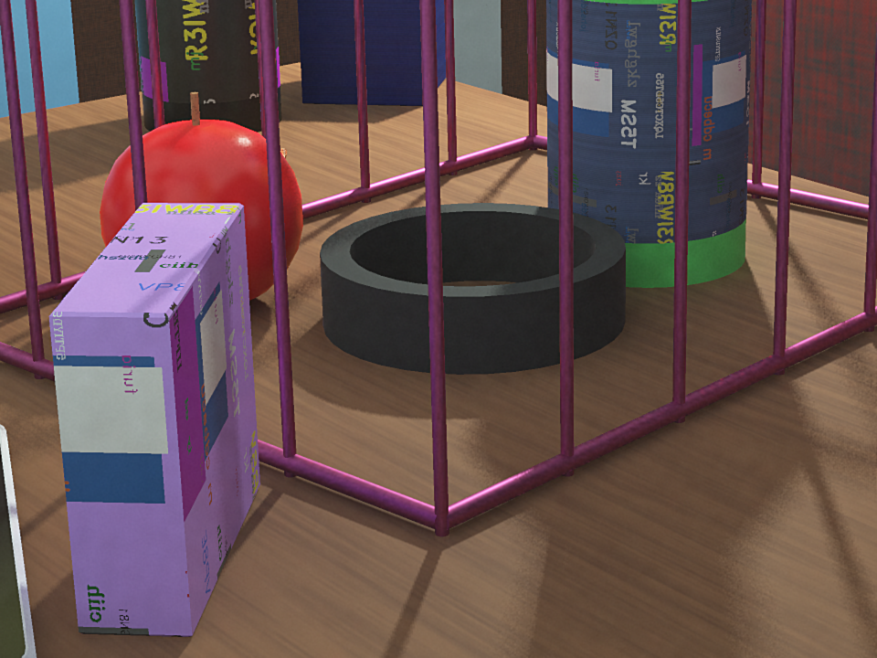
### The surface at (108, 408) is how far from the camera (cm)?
Approx. 45.1 cm.

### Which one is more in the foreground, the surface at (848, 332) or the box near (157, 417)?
The box near (157, 417).

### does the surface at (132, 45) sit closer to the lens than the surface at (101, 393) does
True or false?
False.

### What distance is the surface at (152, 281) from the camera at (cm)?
Approx. 46.3 cm.

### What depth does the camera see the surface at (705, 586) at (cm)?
Approx. 48.6 cm.

